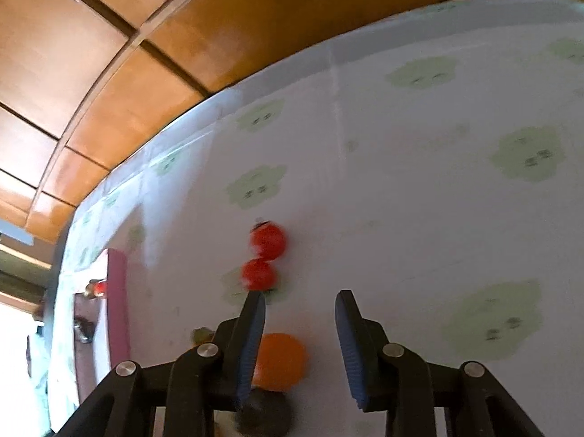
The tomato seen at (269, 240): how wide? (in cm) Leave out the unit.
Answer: 2.8
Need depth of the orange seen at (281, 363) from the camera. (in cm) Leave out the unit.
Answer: 15.4
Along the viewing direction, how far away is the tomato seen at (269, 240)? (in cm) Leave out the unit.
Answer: 20.7
